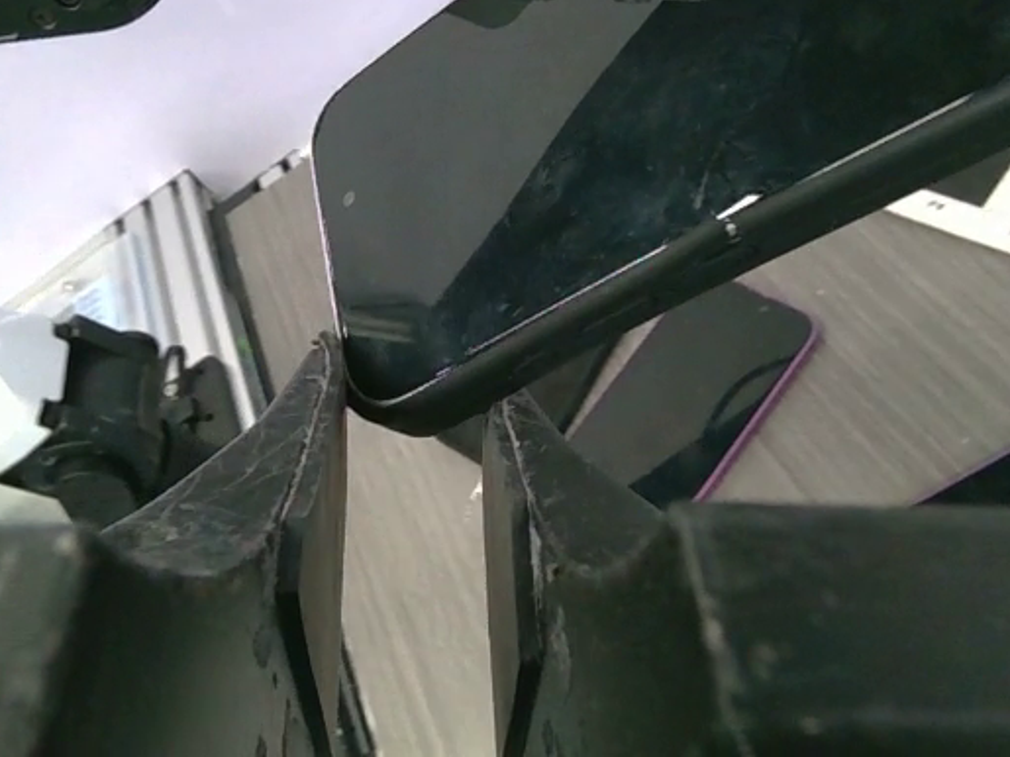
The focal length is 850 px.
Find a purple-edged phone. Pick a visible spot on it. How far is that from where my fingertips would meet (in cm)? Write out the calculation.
Where the fingertips would meet: pixel (420, 385), depth ≈ 14.9 cm
Purple-edged phone: pixel (679, 412), depth ≈ 40.3 cm
Ahead = object depth - fingertip depth = 40.3 - 14.9 = 25.4 cm
Right of the fingertips ≈ 11.8 cm
Down from the fingertips ≈ 4.2 cm
Distance = √(ahead² + right² + down²) = √(25.4² + 11.8² + 4.2²) = 28.3 cm
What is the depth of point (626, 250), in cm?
11.0
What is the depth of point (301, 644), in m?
0.082
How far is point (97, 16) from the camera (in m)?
0.224
